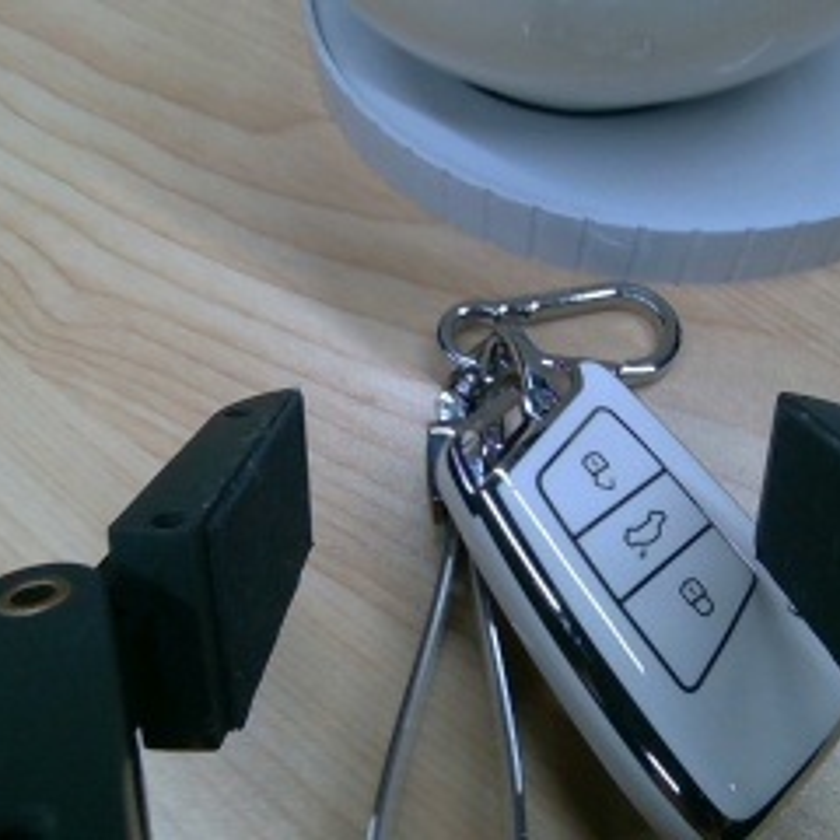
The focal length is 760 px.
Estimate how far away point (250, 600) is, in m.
0.075
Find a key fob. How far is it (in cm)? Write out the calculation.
Location: (705, 691)
Endpoints: (536, 431), (779, 795)
Size in pixels = sqrt((779 - 536)^2 + (795 - 431)^2) = 438 px
Real size: about 5.6 cm
Distance = focal length * real size / size in pixels = 760 * 5.6 / 438 = 9.7 cm
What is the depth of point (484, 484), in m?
0.107
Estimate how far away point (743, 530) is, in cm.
11.1
